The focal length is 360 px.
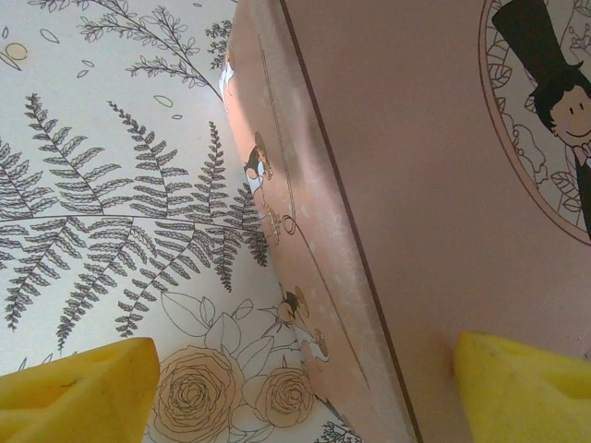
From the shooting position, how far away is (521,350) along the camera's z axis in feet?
0.258

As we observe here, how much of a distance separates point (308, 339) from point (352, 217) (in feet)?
0.250

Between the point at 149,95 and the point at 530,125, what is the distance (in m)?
0.153

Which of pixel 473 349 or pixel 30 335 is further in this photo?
pixel 30 335

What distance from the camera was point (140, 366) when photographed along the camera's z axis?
3.43 inches

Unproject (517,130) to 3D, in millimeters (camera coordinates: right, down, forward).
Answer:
(70, -29, 114)

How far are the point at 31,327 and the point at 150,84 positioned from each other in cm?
11.2

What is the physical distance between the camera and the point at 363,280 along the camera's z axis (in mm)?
90

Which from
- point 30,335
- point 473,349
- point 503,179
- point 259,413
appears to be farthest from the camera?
point 259,413

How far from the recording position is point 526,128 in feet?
0.379

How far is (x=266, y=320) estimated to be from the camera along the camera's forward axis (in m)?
0.165

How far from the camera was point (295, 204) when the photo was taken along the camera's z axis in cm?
11.6

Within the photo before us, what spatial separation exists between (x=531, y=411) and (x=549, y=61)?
0.384 feet

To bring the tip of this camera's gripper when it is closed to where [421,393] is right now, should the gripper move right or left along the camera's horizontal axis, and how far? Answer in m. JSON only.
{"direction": "right", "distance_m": 0.030}

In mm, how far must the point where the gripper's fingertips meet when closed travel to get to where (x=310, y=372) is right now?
74

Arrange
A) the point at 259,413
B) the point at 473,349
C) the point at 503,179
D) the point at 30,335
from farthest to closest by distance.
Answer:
the point at 259,413, the point at 30,335, the point at 503,179, the point at 473,349

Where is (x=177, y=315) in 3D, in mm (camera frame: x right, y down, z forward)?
(-52, 40, 153)

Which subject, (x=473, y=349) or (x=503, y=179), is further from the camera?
(x=503, y=179)

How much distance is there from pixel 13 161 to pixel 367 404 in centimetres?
15.9

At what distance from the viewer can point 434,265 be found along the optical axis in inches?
3.79

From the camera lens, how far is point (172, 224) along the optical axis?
15.8 cm

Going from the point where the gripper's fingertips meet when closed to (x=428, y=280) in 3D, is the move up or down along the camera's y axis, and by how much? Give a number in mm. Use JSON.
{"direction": "up", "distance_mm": 19}

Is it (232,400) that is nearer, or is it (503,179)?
(503,179)

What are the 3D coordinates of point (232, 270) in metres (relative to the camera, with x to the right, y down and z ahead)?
(-0.030, 0.022, 0.163)

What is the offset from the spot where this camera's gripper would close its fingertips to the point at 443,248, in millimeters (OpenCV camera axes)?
(38, -27, 4)

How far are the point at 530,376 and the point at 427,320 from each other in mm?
28

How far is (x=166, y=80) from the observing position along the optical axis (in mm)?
166
